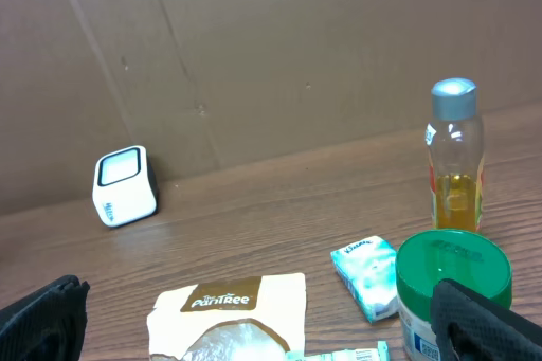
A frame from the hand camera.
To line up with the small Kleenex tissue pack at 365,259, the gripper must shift right.
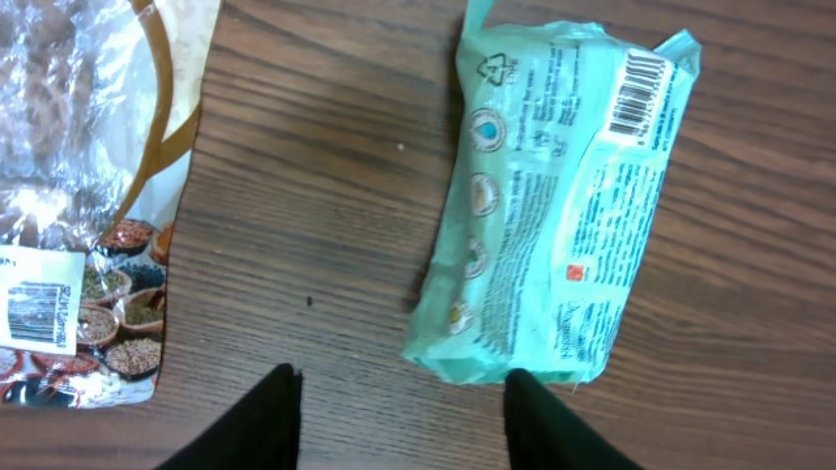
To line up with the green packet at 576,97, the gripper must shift right.
